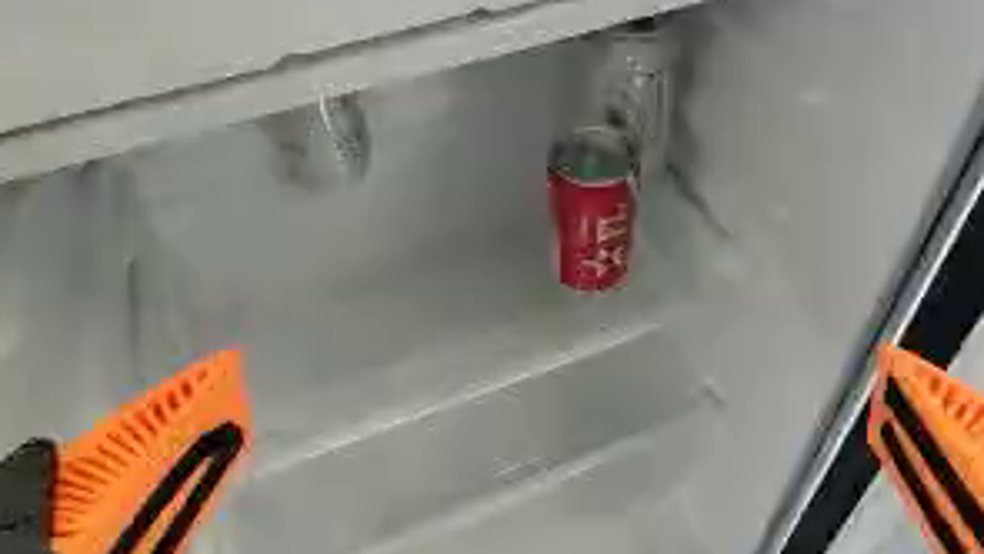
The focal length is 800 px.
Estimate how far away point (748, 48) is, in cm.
46.4
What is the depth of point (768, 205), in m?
0.498
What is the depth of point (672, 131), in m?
0.586
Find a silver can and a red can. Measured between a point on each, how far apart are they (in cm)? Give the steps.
Silver can: pixel (635, 61), depth ~ 48.6 cm
Red can: pixel (592, 165), depth ~ 47.6 cm
Difference in the image plane ~ 6.9 cm
Depth difference = 48.6 - 47.6 = 1.0 cm
Straight-line distance = sqrt(difference in the image plane**2 + depth difference**2) = sqrt(6.9**2 + 1.0**2) = 7.0 cm
